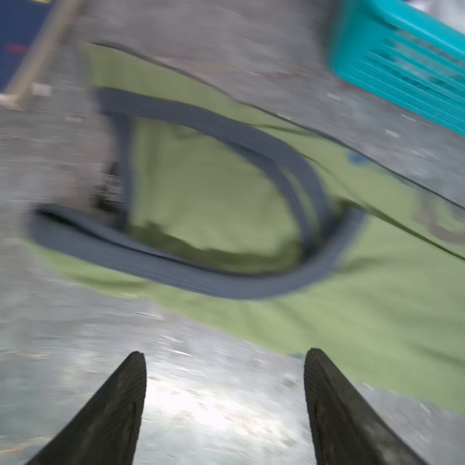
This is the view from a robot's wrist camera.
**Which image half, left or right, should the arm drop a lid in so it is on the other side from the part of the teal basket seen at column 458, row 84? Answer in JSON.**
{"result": "left"}

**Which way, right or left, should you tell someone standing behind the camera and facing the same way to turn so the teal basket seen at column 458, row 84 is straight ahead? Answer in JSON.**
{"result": "right"}

